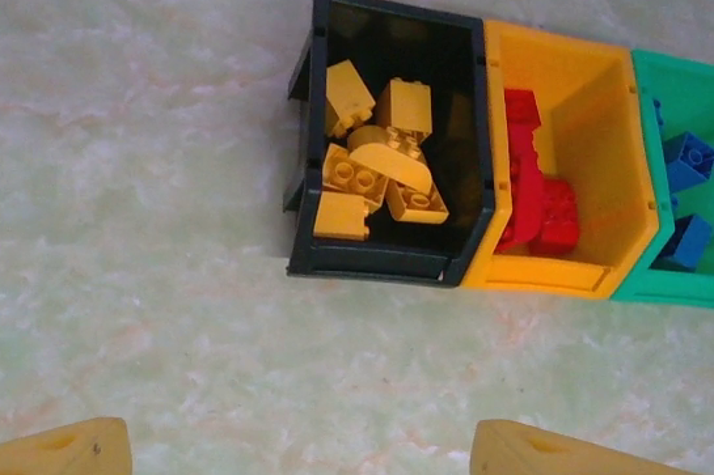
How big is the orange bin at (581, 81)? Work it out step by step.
True span ≈ 18.4 cm
Edges: (557, 293), (579, 39)
Apparent span = √((579 - 557)² + (293 - 39)²) = 255 px
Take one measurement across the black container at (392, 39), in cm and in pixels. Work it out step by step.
True span ≈ 18.2 cm
Edges: (381, 279), (403, 4)
Apparent span = √((403 - 381)² + (279 - 4)²) = 276 px
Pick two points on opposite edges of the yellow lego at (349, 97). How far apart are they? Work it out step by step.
True span ≈ 4.8 cm
Edges: (349, 130), (351, 63)
Apparent span = √((351 - 349)² + (130 - 63)²) = 67 px
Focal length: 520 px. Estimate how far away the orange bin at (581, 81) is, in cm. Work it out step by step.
Depth = focal length · true span / apparent span = 520 · 18.4 / 255 = 37.5 cm
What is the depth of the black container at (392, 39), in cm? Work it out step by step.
Depth = focal length · true span / apparent span = 520 · 18.2 / 276 = 34.3 cm
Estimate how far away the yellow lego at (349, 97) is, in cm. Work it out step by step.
Depth = focal length · true span / apparent span = 520 · 4.8 / 67 = 37.3 cm
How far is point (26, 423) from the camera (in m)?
0.304
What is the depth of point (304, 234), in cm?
30.7
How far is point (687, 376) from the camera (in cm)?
41.2
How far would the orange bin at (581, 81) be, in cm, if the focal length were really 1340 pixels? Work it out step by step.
Depth = focal length · true span / apparent span = 1340 · 18.4 / 255 = 96.7 cm
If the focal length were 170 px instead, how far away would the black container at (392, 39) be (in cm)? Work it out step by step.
Depth = focal length · true span / apparent span = 170 · 18.2 / 276 = 11.2 cm
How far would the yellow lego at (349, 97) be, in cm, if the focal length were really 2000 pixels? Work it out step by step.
Depth = focal length · true span / apparent span = 2000 · 4.8 / 67 = 143.3 cm
